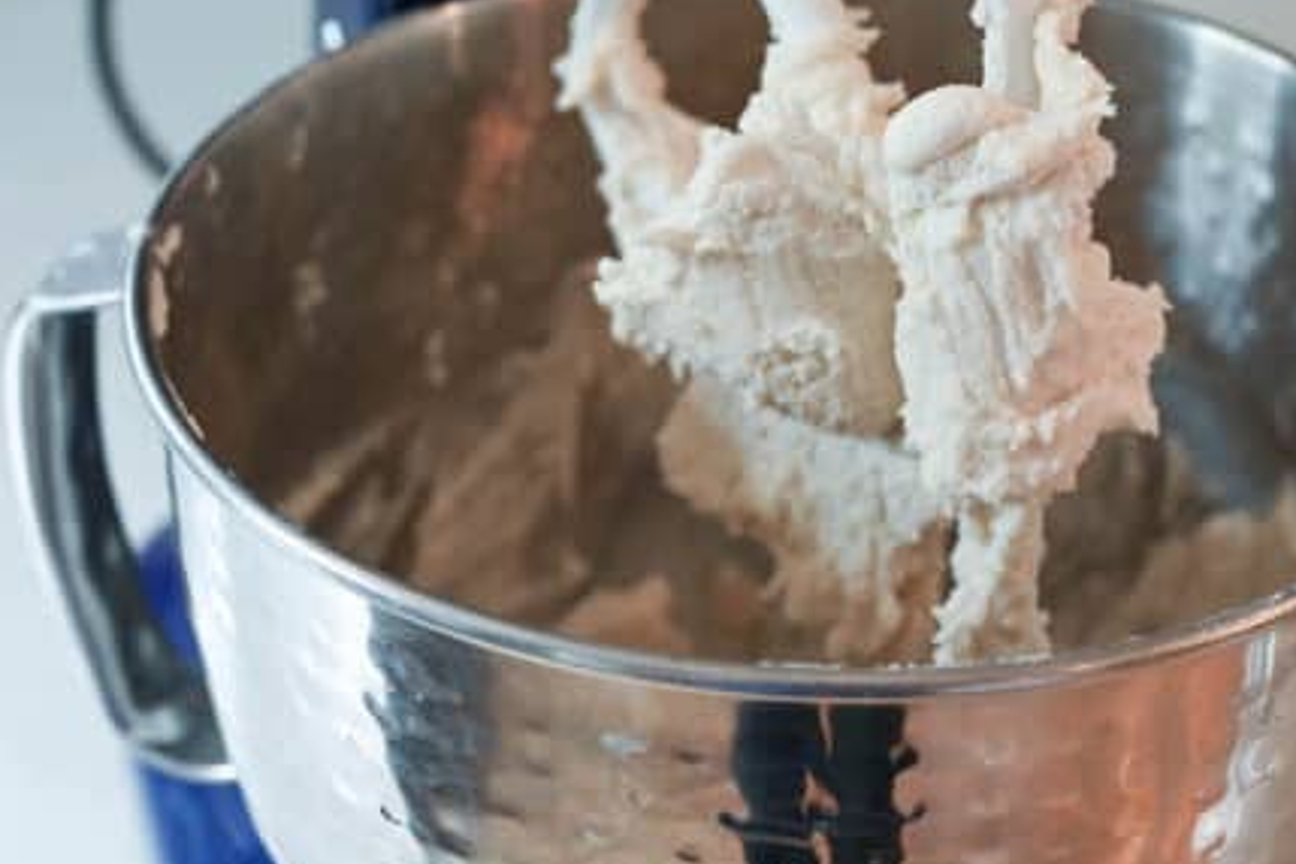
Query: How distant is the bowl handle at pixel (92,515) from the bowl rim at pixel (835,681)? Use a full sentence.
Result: Between the bowl rim at pixel (835,681) and the bowl handle at pixel (92,515), the distance is 0.204 m.
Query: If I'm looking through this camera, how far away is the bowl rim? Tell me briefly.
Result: The bowl rim is at a depth of 0.554 m.
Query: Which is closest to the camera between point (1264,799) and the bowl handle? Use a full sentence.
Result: In this photo, of point (1264,799) and the bowl handle, the one closer to the camera is point (1264,799).
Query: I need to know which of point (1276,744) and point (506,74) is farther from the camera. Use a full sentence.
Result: Of point (1276,744) and point (506,74), the one farther from the camera is point (506,74).
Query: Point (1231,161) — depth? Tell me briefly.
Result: The z-distance from the camera to point (1231,161) is 0.729 m.
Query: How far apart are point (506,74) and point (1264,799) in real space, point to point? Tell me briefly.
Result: The straight-line distance between point (506,74) and point (1264,799) is 0.234 m.
